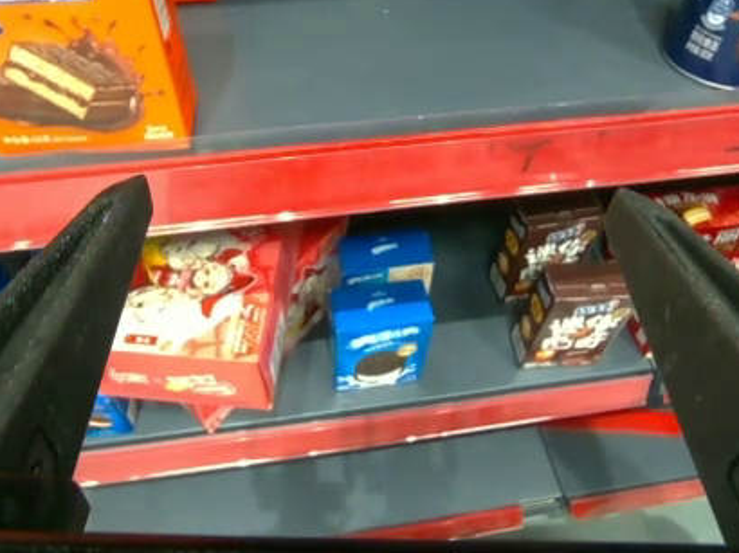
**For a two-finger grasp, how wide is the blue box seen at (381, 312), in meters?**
Somewhere near 0.095 m.

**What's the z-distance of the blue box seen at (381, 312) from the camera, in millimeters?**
I'd estimate 570 mm.

